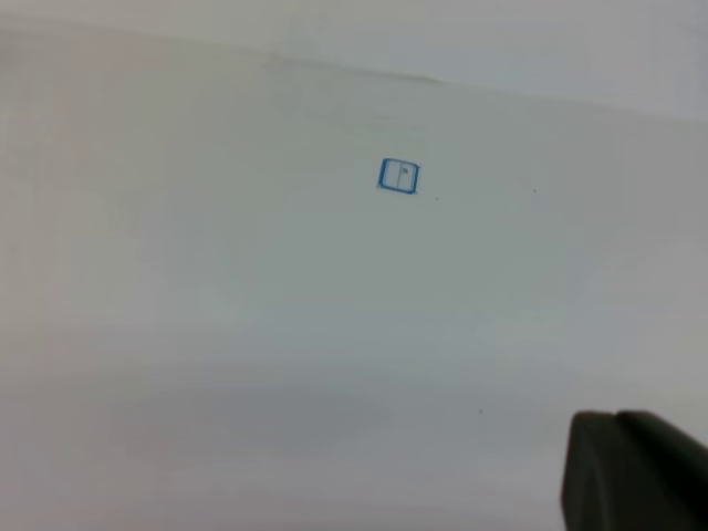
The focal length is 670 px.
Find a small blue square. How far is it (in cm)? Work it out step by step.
Location: (399, 174)
Endpoints: (381, 172), (417, 179)
Span in pixels = √((417 − 381)² + (179 − 172)²) = 37 px
True span ≈ 2.6 cm
Distance = focal length × true span ÷ span in pixels = 670 × 2.6 ÷ 37 = 47.1 cm
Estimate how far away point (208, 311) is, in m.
0.343
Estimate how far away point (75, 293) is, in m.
0.334
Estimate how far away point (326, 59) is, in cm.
56.4
